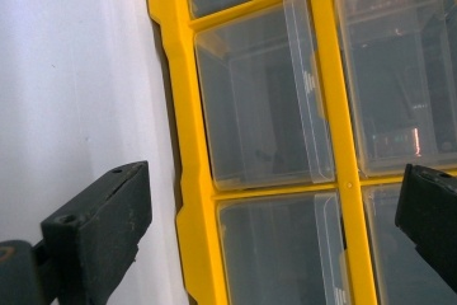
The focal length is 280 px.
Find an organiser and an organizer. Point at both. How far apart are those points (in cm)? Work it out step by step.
Organiser: pixel (281, 233), depth ≈ 17.6 cm
Organizer: pixel (320, 101), depth ≈ 16.2 cm
Difference in the image plane ≈ 8.4 cm
Depth difference = 17.6 − 16.2 = 1.4 cm
Total distance = √(difference in the image plane² + depth difference²) = √(8.4² + 1.4²) = 8.5 cm
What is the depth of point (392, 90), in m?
0.153
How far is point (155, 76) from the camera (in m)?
0.191
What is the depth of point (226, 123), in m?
0.190
